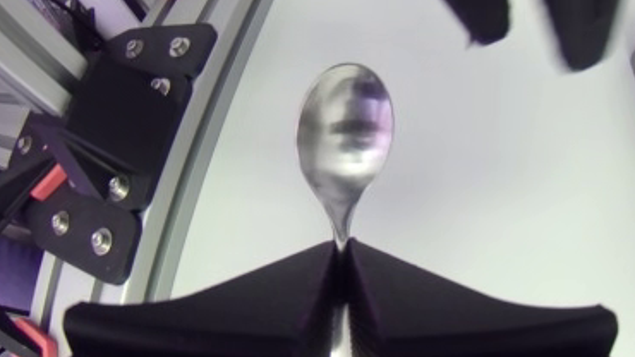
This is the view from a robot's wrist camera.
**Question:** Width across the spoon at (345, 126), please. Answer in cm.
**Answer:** 2.5 centimeters

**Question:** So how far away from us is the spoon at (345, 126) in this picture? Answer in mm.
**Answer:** 106 millimeters

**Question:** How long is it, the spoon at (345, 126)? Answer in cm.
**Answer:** 4.0 centimeters

